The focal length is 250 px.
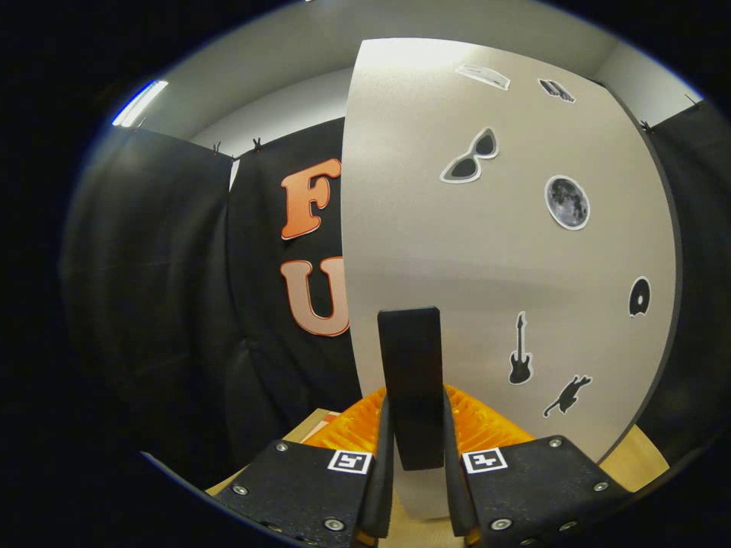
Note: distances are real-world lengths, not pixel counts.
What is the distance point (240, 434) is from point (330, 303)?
2.536 feet

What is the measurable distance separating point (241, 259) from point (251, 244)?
0.284 feet

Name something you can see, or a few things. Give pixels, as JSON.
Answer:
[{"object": "dark upright handle", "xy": [412, 380]}, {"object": "ceiling light strip", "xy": [139, 103]}, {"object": "shoe cabinet door", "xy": [502, 250]}]

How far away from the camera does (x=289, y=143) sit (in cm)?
84.7

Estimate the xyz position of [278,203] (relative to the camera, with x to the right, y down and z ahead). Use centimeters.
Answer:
(-33.0, -29.3, 84.9)

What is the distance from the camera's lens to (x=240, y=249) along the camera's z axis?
91.8 cm

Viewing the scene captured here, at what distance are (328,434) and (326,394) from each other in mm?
843

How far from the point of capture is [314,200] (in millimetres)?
786

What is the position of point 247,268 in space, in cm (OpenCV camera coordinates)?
(-46.5, -2.9, 90.4)

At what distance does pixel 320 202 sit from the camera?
0.776 m

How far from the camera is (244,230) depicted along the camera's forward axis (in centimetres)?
91.3

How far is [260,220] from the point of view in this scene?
0.883m

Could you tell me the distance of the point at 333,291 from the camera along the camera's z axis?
763mm

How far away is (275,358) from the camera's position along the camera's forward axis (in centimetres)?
87.4

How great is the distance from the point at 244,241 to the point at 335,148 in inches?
20.64
